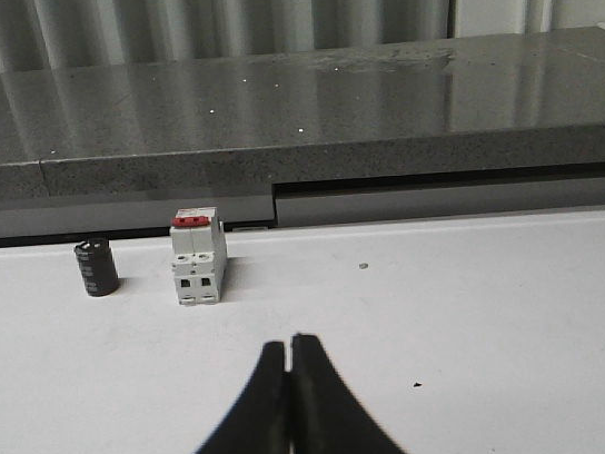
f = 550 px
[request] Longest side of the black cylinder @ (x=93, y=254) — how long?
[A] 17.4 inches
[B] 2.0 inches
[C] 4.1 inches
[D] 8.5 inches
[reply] B
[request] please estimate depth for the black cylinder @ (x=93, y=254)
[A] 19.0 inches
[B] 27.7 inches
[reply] A
